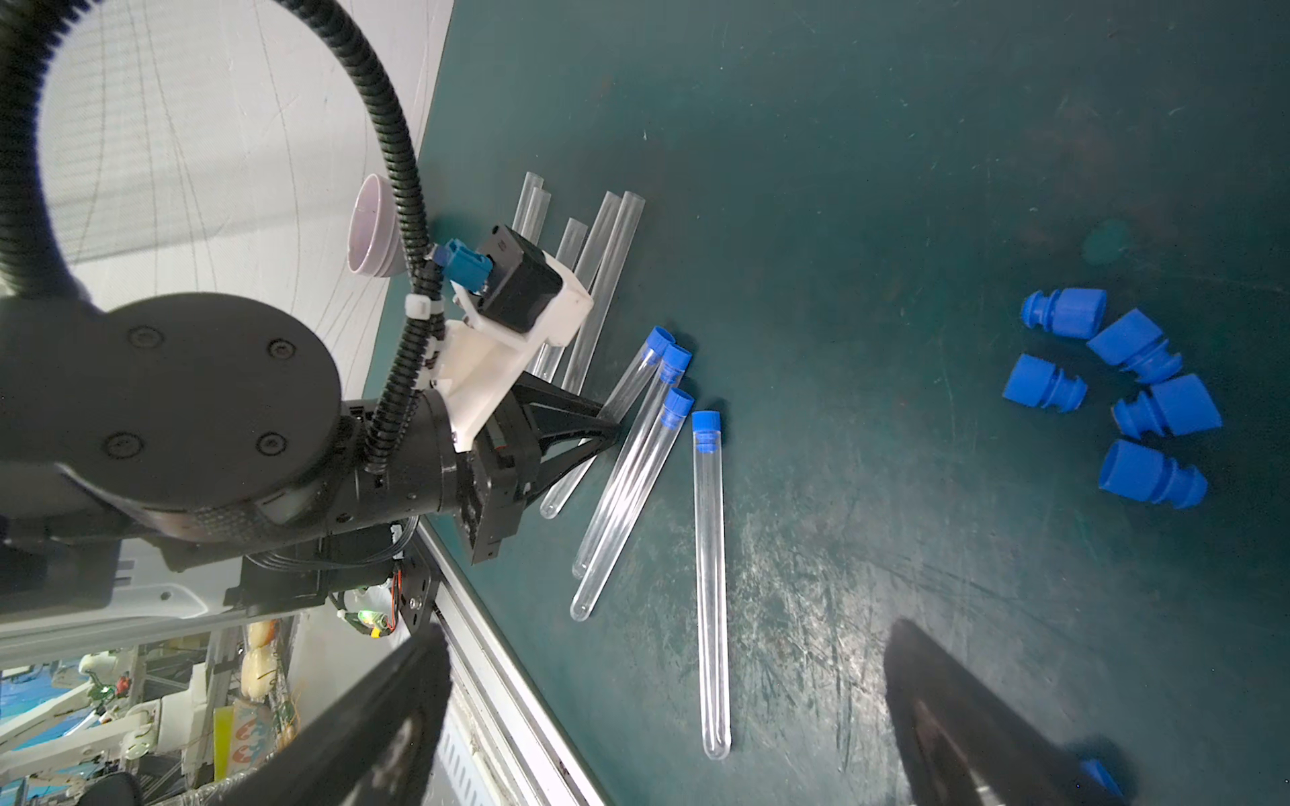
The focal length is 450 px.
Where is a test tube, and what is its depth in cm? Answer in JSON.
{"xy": [678, 401], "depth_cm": 26.6}
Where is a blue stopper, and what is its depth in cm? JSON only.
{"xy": [1041, 387], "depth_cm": 15.7}
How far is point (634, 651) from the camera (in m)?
0.276
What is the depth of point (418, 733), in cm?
8.9
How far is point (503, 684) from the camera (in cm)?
35.3
